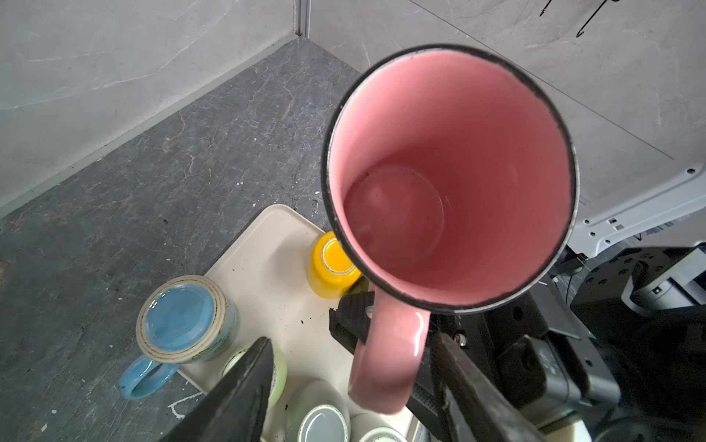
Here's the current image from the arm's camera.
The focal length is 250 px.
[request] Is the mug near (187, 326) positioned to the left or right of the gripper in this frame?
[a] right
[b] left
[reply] [b]
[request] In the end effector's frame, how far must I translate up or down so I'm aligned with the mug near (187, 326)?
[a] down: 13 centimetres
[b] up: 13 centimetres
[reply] [a]
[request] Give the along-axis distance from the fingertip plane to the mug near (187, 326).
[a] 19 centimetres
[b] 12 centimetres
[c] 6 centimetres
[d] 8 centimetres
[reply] [b]
